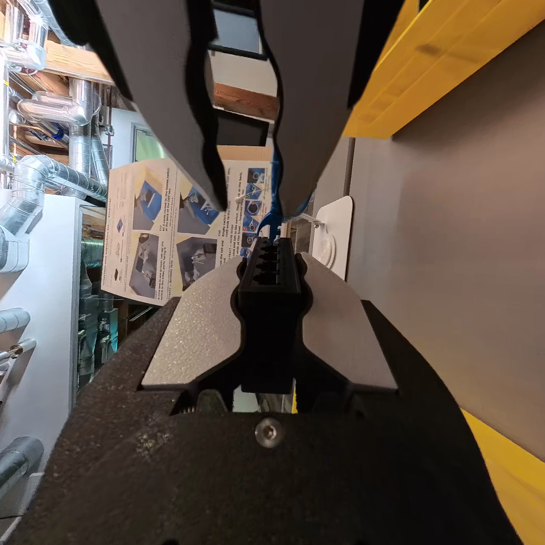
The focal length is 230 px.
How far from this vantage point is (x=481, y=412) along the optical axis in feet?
0.676

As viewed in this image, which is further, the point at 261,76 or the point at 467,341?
the point at 261,76

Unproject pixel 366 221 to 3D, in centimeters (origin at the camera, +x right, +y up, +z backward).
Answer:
(16.1, 8.7, -39.2)

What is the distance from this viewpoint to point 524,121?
7.60 inches

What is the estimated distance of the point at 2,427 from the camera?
91.23 inches

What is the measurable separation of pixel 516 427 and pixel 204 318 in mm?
264

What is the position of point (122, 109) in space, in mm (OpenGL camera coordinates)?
(-2283, 2486, -3480)

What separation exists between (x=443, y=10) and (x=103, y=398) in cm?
30.9

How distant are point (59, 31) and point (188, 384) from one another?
4.043 m

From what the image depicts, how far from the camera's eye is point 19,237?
2122 millimetres

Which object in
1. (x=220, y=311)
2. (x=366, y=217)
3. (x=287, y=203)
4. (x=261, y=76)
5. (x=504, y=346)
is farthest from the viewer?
(x=261, y=76)

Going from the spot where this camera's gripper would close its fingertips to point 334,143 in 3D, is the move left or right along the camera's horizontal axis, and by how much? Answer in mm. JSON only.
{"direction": "right", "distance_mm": 24}

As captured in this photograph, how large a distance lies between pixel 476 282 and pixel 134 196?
56.4 cm

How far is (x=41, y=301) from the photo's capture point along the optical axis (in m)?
2.312

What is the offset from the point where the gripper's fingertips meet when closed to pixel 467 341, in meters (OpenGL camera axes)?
(0.191, -0.076, -0.080)

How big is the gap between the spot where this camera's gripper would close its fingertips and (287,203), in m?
0.045

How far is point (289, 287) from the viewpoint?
0.089m

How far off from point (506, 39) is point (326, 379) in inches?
12.71

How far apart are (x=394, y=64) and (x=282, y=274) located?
257 mm

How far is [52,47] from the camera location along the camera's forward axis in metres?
2.167

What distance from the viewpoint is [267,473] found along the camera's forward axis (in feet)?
0.143

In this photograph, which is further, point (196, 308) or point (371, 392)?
point (196, 308)

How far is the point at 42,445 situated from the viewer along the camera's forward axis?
240.1 cm

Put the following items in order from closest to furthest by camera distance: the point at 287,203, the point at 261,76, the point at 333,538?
the point at 333,538 → the point at 287,203 → the point at 261,76

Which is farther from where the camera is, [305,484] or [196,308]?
[196,308]

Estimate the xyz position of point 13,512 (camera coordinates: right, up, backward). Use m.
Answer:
(-2.568, -2.382, -2.269)

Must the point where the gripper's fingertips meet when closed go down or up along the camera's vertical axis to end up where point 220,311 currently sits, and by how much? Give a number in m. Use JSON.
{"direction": "down", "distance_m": 0.023}
